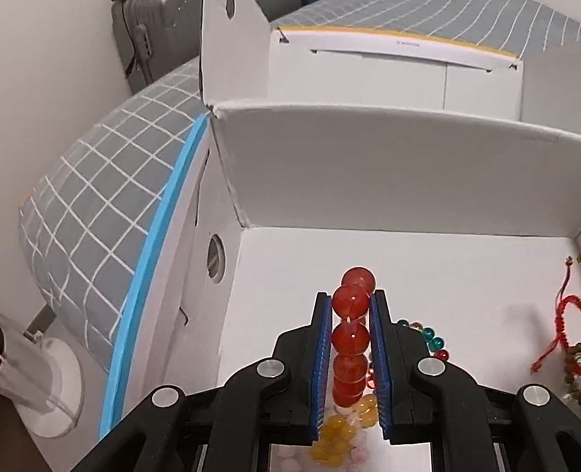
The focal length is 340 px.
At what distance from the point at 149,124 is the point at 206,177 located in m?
0.251

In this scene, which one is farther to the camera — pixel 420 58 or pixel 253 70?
pixel 420 58

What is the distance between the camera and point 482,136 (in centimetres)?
18.8

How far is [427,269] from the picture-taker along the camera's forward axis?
256 millimetres

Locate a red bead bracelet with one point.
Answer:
(352, 336)

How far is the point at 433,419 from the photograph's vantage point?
6.0 cm

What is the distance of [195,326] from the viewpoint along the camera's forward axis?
0.193 metres

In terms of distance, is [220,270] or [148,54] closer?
[220,270]

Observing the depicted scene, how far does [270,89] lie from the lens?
1.321ft

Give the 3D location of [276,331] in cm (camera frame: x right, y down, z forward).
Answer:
(-1.1, 6.8, 23.9)

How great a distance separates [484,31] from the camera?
0.630 m

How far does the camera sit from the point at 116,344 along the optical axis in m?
0.121

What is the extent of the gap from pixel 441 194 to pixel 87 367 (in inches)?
36.59

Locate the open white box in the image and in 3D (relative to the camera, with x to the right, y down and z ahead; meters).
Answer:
(424, 159), at (0.088, -0.052, 0.212)

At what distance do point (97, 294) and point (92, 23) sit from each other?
0.705 m

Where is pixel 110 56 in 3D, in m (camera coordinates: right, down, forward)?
(-0.477, -0.435, 0.687)

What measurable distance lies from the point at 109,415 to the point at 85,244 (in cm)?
24.7

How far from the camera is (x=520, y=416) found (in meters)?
0.052

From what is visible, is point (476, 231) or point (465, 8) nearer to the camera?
point (476, 231)
